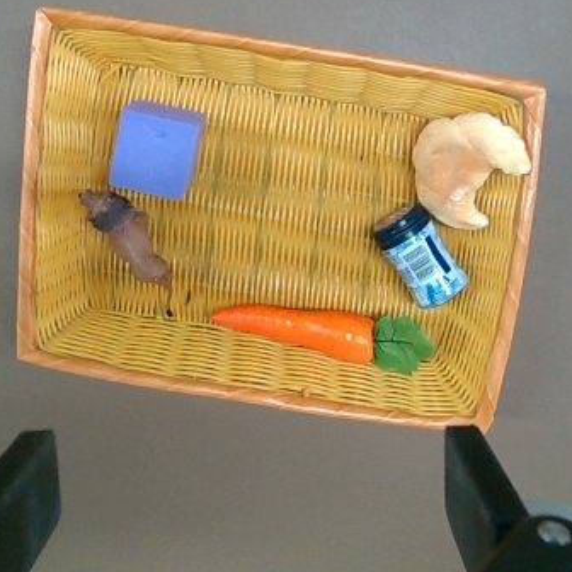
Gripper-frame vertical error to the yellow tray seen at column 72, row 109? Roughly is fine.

9 centimetres up.

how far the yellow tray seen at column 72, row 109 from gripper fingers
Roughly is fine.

~43 centimetres.

